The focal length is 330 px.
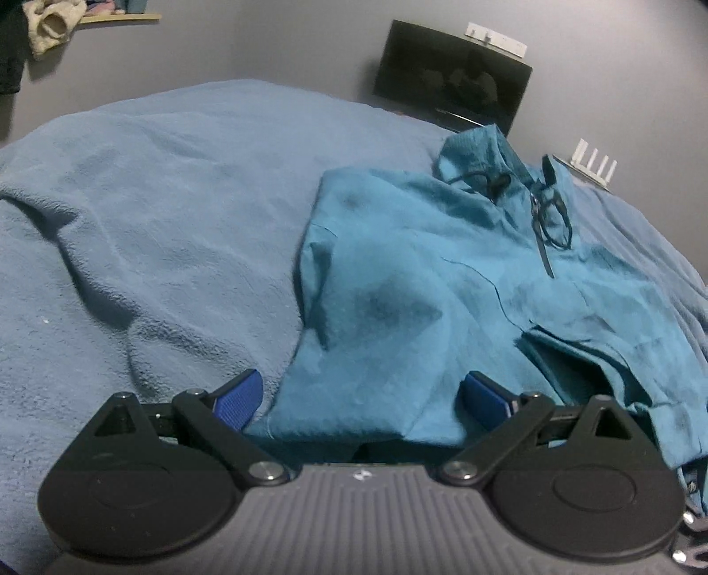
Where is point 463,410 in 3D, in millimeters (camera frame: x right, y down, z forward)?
(50, 52, 139)

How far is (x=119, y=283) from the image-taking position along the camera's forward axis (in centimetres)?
16.2

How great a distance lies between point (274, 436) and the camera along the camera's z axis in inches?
5.13

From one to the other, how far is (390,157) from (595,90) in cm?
209.6

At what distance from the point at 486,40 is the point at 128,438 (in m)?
2.415

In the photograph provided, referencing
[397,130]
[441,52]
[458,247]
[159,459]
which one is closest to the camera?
[159,459]

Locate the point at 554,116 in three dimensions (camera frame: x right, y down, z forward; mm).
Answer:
(1326, -1186, 1631)

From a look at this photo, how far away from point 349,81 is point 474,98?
2.905ft

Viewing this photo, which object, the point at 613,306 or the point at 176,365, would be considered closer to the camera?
the point at 176,365

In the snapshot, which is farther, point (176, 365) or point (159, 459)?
point (176, 365)

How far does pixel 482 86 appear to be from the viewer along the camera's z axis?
1605 mm

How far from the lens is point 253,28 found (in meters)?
1.877

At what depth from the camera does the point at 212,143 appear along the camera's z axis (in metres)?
0.383

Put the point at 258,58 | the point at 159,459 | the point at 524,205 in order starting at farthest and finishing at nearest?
the point at 258,58
the point at 524,205
the point at 159,459

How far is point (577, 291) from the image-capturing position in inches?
14.31

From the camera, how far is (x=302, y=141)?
0.480 m

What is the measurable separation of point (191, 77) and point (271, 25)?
2.429 ft

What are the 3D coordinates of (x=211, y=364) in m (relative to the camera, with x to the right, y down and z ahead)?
(-0.075, 0.036, 0.159)

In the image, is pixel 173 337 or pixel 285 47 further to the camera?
pixel 285 47

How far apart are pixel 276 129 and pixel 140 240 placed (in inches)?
15.17

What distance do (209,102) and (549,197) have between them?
0.695 metres

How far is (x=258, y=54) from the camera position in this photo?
6.600 ft

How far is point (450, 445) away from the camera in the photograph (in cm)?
12.4
